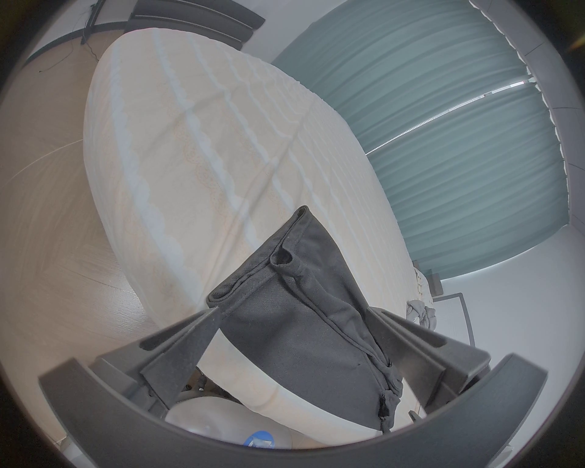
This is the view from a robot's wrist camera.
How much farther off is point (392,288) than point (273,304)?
Around 33.2 centimeters.
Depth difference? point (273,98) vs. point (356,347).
Around 8.7 centimeters.
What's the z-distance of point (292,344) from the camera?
Around 14.0 centimeters.
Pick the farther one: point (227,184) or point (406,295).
Point (406,295).
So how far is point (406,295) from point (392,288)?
Around 32.2 centimeters.
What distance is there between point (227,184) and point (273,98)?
Around 29.8 centimeters.
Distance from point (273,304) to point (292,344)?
Around 4.9 centimeters.
